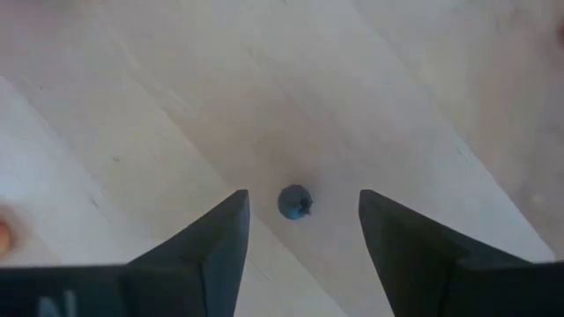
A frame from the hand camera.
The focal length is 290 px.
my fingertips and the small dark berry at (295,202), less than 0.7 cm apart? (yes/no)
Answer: no
